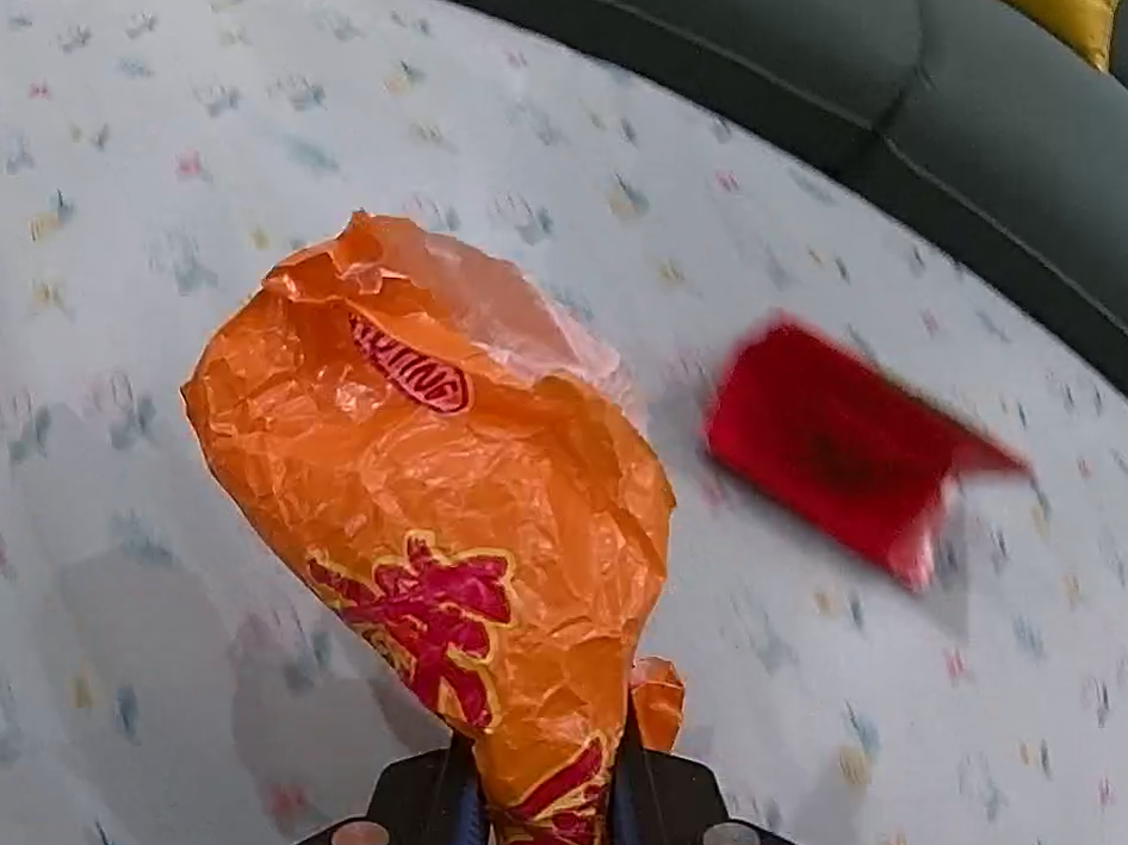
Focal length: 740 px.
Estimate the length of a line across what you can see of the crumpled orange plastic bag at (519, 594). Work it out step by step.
True size ≈ 4.4 cm
Endpoints: (393, 672), (674, 499)
Size in the image = sqrt((674 - 393)^2 + (672 - 499)^2) = 330 px
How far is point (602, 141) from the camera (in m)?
0.250
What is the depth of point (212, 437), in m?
0.099
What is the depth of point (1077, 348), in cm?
61.9
